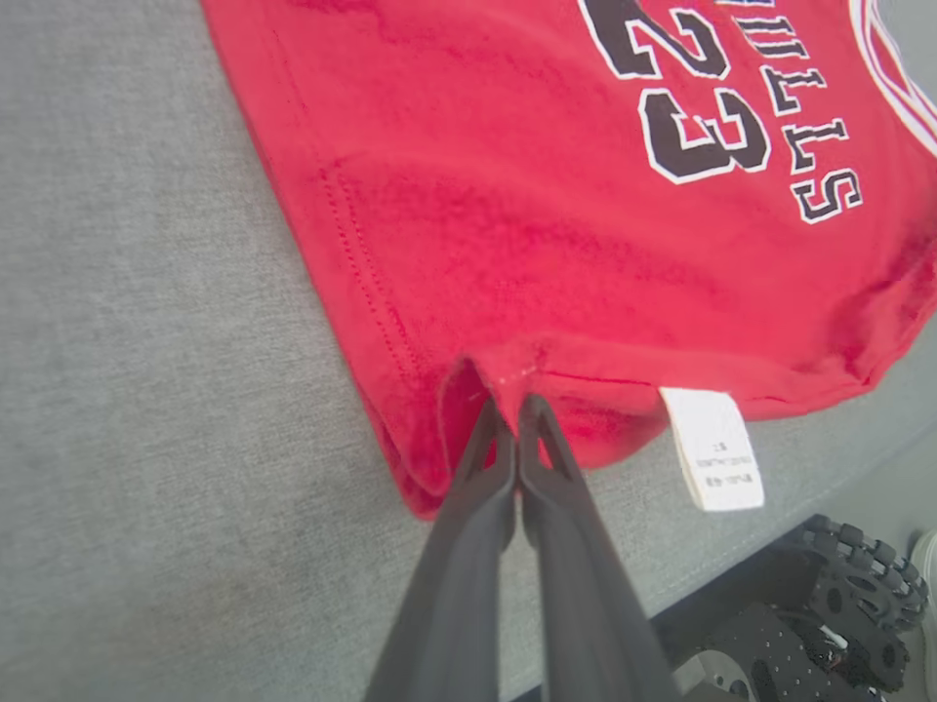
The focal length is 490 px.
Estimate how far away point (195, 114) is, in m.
0.129
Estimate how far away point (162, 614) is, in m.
0.111
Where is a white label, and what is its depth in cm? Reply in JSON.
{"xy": [712, 449], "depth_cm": 11.5}
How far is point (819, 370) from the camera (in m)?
0.209
